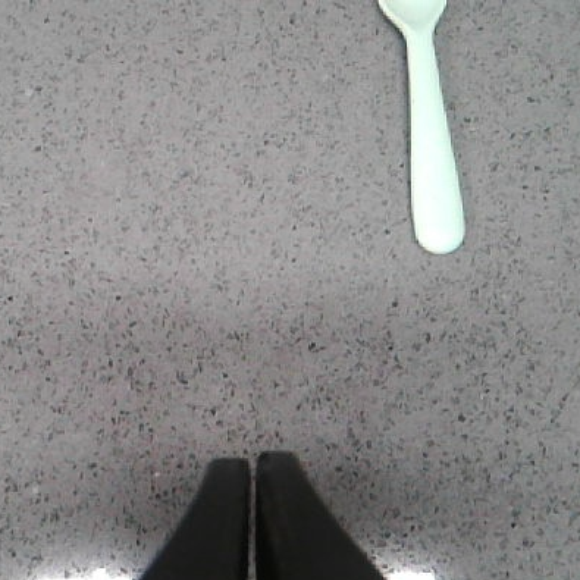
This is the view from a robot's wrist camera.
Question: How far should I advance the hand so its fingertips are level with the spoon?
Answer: 21.6 cm

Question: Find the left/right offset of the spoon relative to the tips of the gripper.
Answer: 8.5 cm to the right

